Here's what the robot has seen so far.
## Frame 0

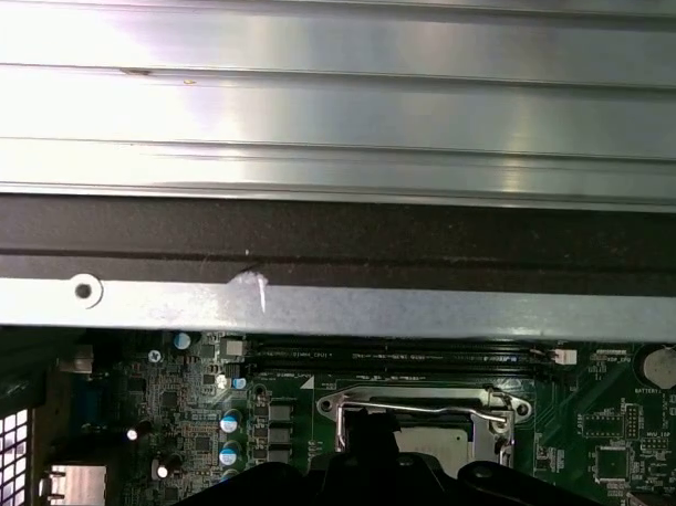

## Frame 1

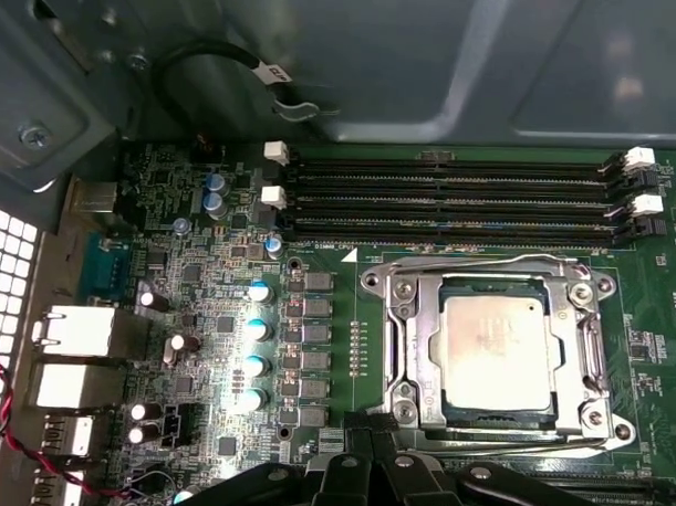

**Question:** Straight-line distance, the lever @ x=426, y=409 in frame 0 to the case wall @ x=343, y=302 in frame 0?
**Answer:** 0.162 m.

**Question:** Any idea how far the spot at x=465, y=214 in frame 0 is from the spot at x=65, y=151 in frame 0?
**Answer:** 0.250 m.

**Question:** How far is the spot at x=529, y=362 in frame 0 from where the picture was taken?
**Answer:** 0.206 m.

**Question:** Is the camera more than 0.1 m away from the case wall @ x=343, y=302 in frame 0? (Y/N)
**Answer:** N.

